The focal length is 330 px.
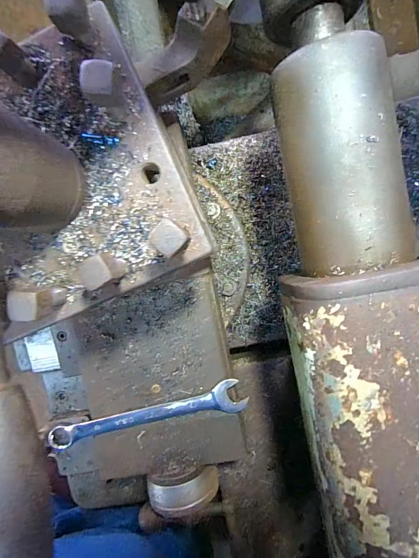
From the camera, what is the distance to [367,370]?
177 mm

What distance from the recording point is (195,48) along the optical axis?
8.15 inches

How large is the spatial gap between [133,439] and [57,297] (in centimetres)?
19.1

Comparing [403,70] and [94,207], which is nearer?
[94,207]

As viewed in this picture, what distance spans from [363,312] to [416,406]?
0.188 ft

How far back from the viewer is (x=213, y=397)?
29.5 centimetres

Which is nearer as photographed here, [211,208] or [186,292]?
[186,292]

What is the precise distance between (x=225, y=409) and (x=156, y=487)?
0.105 m

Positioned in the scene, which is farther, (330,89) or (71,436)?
(71,436)

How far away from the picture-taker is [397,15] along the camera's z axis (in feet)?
1.384

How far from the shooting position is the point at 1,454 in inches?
4.21

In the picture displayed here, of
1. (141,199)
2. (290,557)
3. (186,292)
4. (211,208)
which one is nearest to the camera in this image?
(141,199)

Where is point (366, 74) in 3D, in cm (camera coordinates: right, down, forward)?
(8.4, -11.0, 17.9)

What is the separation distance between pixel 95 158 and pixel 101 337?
0.177 meters

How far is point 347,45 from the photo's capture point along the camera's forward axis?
0.178 metres

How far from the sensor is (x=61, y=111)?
0.172 metres

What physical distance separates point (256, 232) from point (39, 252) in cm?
21.9

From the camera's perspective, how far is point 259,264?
0.352 meters

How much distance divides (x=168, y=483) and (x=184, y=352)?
125mm

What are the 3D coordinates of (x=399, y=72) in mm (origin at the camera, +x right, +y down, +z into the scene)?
(225, -245, 395)

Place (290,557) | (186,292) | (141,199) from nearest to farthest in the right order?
(141,199) < (186,292) < (290,557)

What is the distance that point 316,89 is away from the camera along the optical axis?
0.605 feet

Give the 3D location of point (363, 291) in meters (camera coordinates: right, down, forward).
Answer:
(0.080, 0.007, 0.174)
